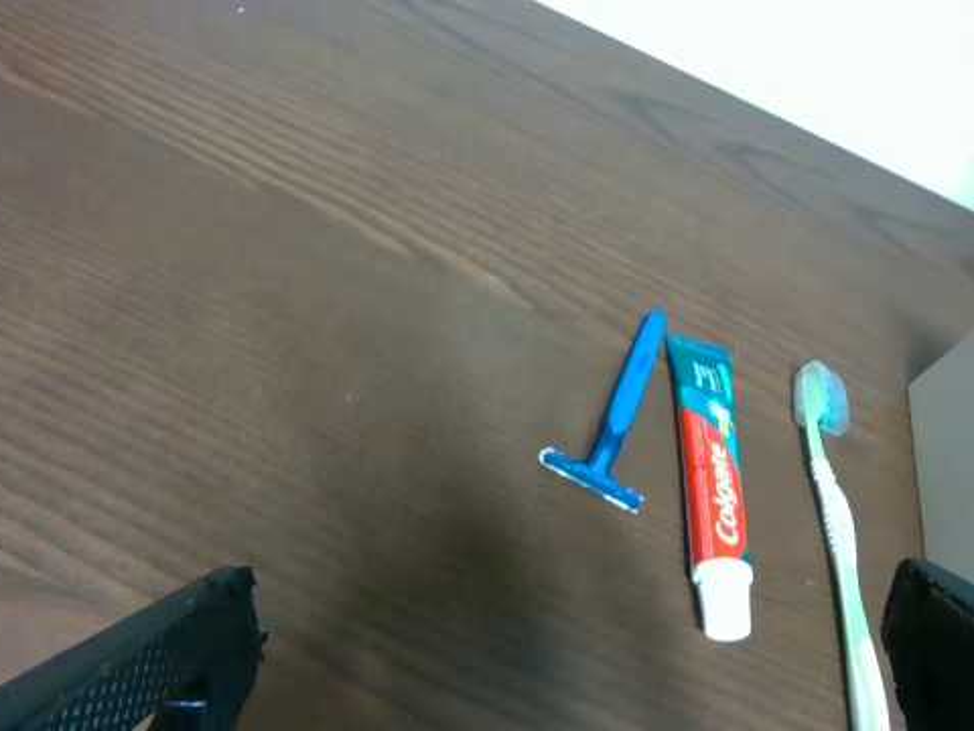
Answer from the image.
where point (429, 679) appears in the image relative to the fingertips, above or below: Below.
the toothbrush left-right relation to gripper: Right.
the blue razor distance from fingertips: 16.7 centimetres.
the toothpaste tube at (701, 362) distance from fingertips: 23.4 centimetres.
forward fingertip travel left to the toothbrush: 21.1 centimetres.
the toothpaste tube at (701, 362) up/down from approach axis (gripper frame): 6.5 centimetres down.
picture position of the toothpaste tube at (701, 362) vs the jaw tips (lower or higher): Higher.
